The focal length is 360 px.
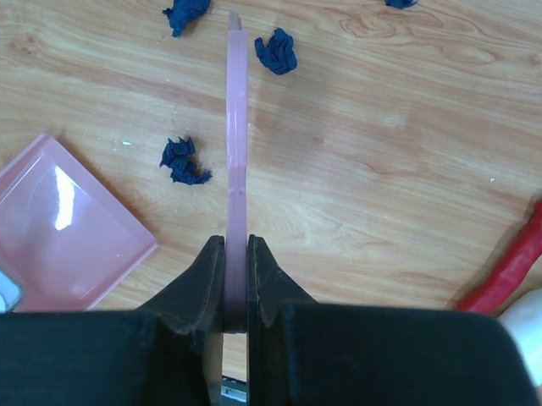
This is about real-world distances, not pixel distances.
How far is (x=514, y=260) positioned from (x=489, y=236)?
0.028 m

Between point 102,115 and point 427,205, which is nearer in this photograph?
point 102,115

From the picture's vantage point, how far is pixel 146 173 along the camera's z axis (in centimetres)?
33.4

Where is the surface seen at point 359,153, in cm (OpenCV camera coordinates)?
(7.8, -4.4, 33.2)

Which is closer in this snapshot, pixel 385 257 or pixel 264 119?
pixel 264 119

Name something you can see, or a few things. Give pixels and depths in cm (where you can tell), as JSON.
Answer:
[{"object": "flat pink brush", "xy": [236, 127]}, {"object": "wood-grain counter", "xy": [387, 127], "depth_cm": 32.8}]

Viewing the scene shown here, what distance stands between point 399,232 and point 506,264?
0.301 ft

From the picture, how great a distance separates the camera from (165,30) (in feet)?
1.006

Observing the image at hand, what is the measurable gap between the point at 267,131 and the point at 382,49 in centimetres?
11.7

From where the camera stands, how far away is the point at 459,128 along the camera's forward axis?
32.9 centimetres

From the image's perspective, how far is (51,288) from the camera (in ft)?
1.160

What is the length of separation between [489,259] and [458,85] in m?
0.161

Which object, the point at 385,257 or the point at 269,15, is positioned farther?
the point at 385,257

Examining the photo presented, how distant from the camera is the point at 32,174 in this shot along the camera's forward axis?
33.2 centimetres

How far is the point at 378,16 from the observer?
12.12 inches

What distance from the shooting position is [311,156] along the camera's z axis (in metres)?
0.332

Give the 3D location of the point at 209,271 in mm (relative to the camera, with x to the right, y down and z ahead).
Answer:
(-18, 19, 102)

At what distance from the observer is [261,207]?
34.2 centimetres
